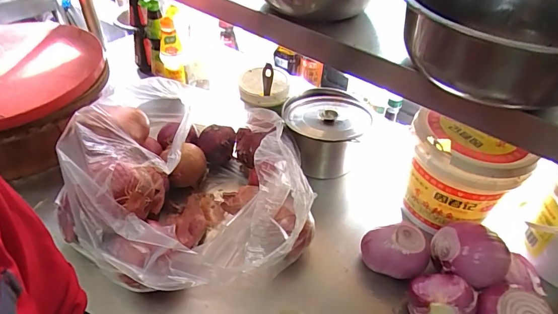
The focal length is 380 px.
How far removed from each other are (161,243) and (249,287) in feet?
0.601

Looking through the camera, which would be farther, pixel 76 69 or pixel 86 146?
pixel 76 69

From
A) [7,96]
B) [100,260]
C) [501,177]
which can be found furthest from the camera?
[7,96]

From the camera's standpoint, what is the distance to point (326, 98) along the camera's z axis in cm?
75.3

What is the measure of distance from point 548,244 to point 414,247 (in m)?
0.214

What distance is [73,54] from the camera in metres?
0.783

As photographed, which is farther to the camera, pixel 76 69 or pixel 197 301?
pixel 76 69

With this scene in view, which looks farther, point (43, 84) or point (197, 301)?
point (43, 84)

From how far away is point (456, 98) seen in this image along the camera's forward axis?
44.6 cm

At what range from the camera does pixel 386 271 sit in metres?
0.585

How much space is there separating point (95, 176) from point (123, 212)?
6.3 cm

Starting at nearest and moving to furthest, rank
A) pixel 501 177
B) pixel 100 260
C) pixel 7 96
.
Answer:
1. pixel 100 260
2. pixel 501 177
3. pixel 7 96

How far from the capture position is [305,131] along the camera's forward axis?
691 millimetres

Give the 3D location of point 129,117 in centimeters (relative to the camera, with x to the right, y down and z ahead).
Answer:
(-24.1, -6.4, 61.0)

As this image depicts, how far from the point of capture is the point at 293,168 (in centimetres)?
51.7

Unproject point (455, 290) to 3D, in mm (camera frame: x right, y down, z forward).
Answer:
(236, 180, 507)

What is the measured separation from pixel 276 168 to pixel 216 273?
17.5 cm

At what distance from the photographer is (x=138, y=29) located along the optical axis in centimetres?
91.5

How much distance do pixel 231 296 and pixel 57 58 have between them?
60.0cm

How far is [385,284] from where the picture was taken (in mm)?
589

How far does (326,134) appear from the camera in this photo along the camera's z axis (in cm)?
69.0

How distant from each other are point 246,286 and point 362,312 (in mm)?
179

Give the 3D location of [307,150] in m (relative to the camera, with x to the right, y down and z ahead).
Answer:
(0.053, -0.012, 0.694)
